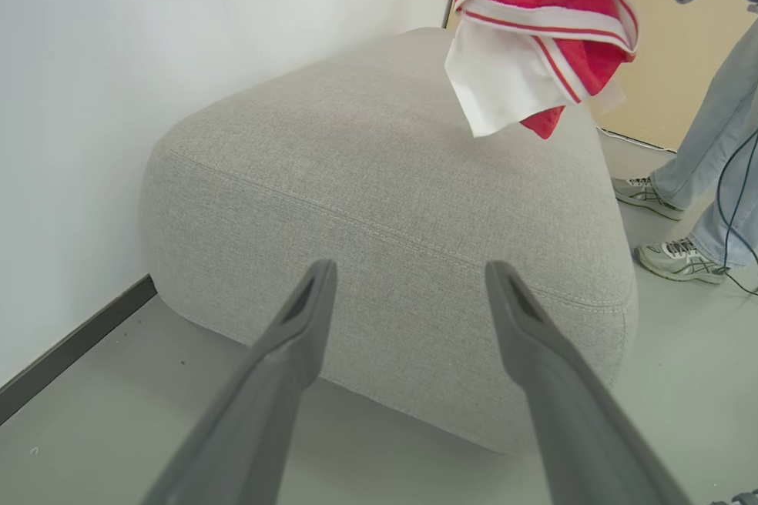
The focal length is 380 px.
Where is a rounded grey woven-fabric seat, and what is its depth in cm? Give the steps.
Pixel: (387, 184)
Opposite edges: (185, 118), (638, 313)
Apparent size = √((638 - 185)² + (313 - 118)²) = 493 px
True size ≈ 49.9 cm
Depth = focal length × true size / apparent size = 380 × 49.9 / 493 = 38.5 cm
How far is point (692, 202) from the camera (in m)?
1.139
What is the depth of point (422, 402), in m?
0.399
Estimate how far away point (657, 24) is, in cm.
146.2
